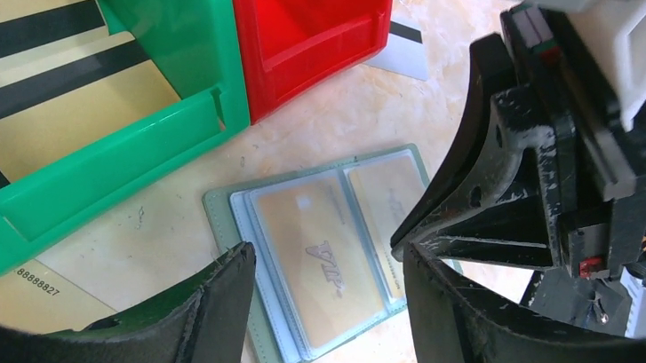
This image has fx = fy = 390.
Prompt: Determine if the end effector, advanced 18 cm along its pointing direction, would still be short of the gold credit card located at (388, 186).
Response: No

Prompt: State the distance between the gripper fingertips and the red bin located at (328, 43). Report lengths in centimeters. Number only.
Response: 12.6

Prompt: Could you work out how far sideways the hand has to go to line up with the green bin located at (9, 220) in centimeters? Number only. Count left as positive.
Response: 10.7

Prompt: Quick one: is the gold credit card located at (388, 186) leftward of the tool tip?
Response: No

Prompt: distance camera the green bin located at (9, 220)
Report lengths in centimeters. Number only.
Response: 12.7

